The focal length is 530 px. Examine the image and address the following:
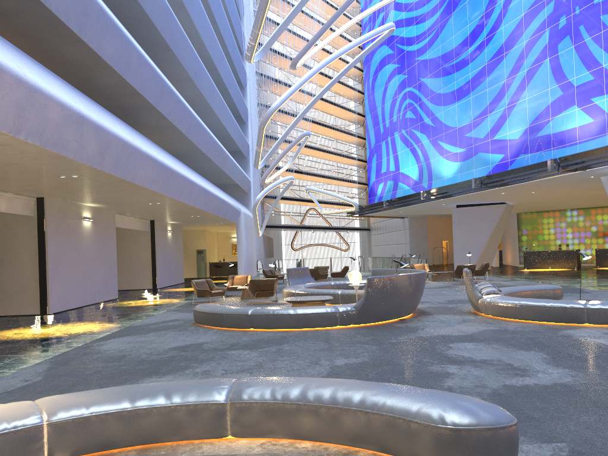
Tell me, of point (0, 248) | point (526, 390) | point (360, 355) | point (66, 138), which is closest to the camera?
point (526, 390)

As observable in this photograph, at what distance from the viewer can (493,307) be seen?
10.8 m

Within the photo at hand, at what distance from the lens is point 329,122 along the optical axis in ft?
175

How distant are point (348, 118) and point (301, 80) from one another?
123 ft

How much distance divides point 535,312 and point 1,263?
1432 centimetres

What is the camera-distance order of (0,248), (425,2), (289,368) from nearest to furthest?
(289,368) → (0,248) → (425,2)

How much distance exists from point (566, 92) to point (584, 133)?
2025 mm

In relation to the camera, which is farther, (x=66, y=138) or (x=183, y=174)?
(x=183, y=174)

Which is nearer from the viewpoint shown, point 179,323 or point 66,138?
point 66,138

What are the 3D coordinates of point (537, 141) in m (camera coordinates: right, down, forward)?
(10.27, -4.62, 23.14)

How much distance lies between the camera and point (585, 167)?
64.7ft

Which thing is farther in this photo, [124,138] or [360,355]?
[124,138]

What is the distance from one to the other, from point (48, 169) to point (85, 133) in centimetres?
157

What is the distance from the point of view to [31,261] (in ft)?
50.4

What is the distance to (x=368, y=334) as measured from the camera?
9415mm

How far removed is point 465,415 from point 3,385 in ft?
18.8

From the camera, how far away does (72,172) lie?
11460mm

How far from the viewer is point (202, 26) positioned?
22.7 meters

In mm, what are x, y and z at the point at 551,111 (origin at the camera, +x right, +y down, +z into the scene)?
(10496, -5701, 22281)

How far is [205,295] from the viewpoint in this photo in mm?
16773

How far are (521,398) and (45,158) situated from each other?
8896mm

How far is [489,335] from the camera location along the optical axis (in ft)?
29.1

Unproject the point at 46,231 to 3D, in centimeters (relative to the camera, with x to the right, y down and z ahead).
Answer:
(-752, -41, 1536)
